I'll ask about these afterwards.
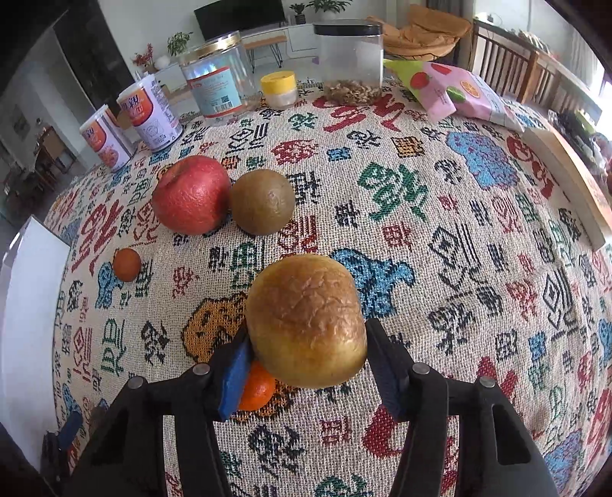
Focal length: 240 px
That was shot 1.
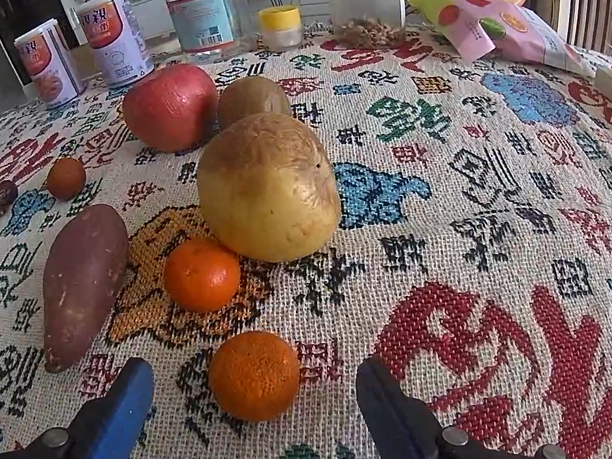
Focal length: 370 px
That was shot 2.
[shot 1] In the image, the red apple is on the left.
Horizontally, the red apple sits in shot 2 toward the left.
